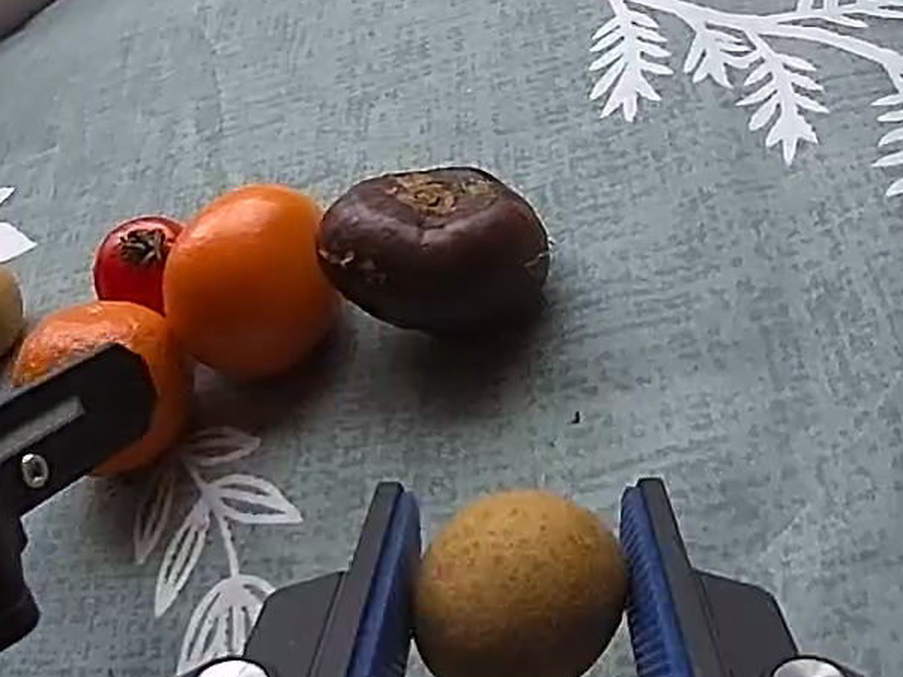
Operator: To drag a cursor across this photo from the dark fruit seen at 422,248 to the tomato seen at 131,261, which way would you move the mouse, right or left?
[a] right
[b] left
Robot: b
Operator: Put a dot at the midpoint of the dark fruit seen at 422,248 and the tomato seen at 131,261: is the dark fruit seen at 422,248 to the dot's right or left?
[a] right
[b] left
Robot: a
